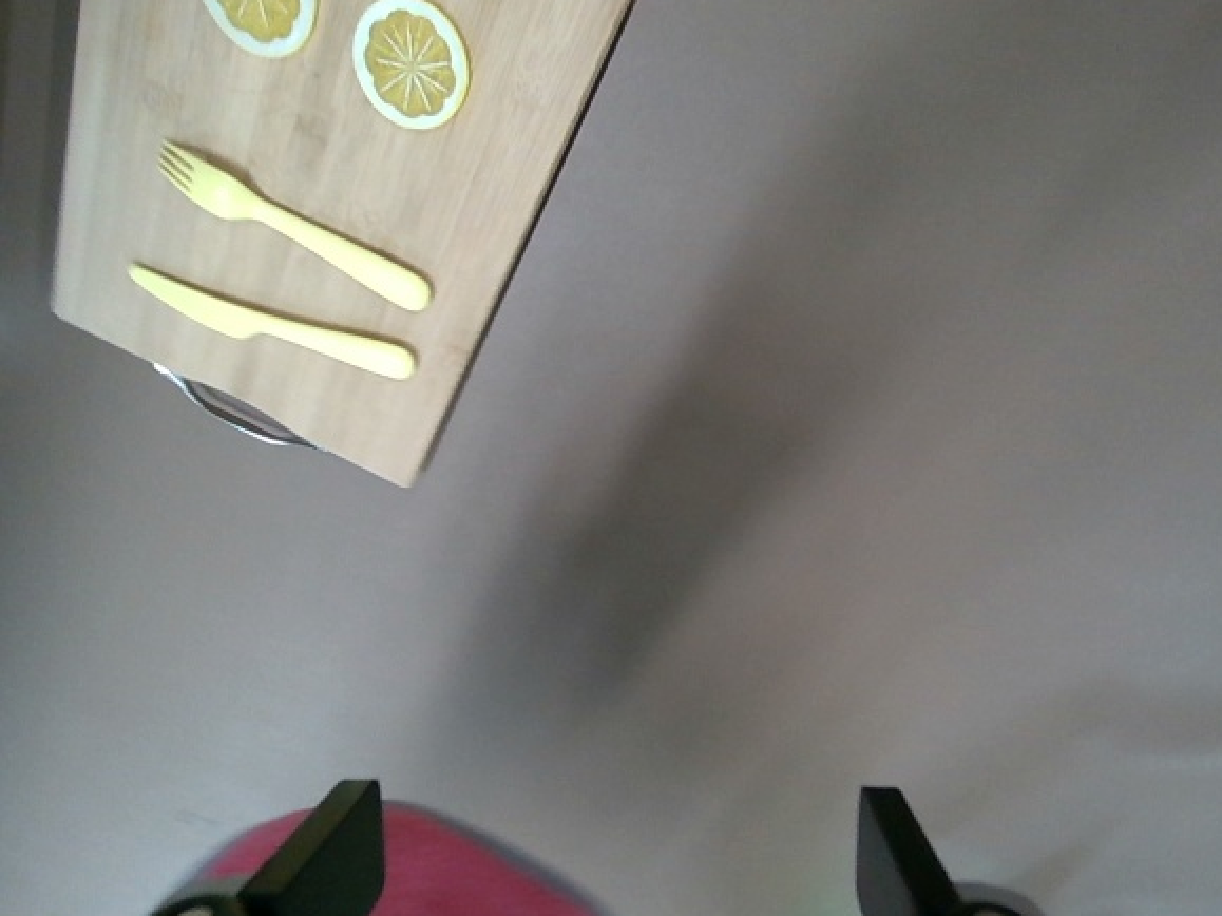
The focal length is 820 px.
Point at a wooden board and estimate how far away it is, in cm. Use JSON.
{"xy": [448, 199], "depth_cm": 44.3}
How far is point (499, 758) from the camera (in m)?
0.699
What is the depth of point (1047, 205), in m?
0.426
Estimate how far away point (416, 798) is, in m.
0.740
